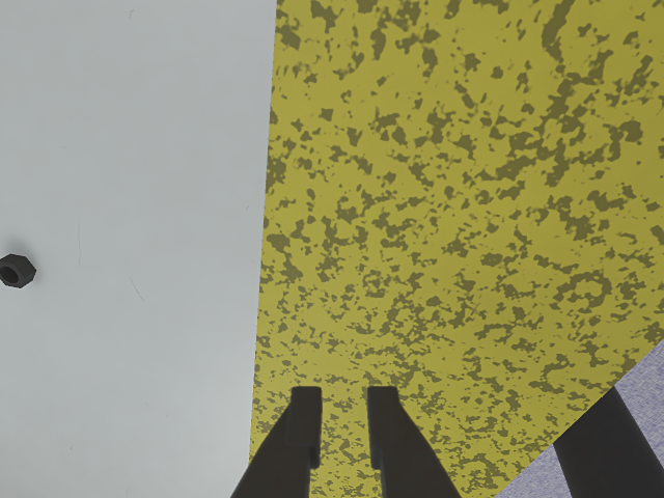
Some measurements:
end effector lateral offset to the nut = Left by 6.9 inches.
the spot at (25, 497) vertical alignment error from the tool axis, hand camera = Down by 11.0 inches.
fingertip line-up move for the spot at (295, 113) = Left by 0.8 inches, up by 2.0 inches.
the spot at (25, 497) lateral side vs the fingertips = Left.
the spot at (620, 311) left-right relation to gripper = Right.
